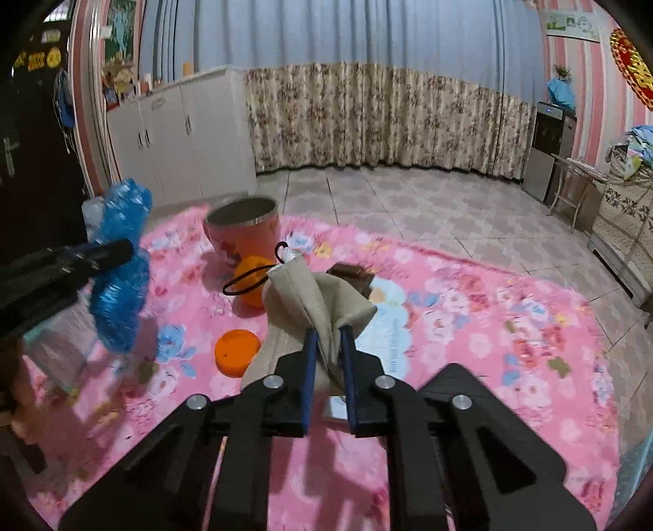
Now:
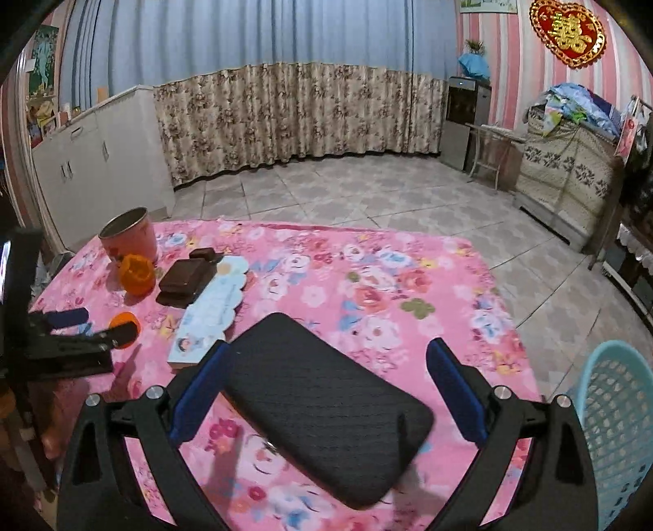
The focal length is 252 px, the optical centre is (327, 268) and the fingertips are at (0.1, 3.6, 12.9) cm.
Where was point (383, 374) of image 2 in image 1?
[538, 433]
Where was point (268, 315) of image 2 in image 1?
[446, 365]
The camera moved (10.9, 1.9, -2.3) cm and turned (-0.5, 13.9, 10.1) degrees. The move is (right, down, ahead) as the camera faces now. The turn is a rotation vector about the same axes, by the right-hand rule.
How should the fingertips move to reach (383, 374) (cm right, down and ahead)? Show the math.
Match in image 1: (538, 433)
Lens distortion: too large to triangulate
Depth by eye ~ 17.2 cm
Right of the camera ~ 4.1 cm
Down from the camera ~ 7.9 cm
Offset = (right, down, depth) - fingertips = (4.1, 7.9, 17.2) - (0.1, 3.6, 12.9) = (4.0, 4.3, 4.3) cm
Between the fingers? no
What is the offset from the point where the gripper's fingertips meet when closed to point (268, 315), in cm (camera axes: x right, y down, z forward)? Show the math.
Match in image 1: (446, 365)
Lens distortion: too large to triangulate
Depth by eye ~ 20.5 cm
Right of the camera = (x - centre x) * depth / focal length = (268 - 327) * 20.5 / 252 = -4.8 cm
Down from the camera = (y - centre y) * depth / focal length = (315 - 268) * 20.5 / 252 = 3.8 cm
Offset = (right, down, depth) - fingertips = (-4.8, 3.8, 20.5) - (0.1, 3.6, 12.9) = (-4.9, 0.2, 7.6) cm
Between the fingers? no
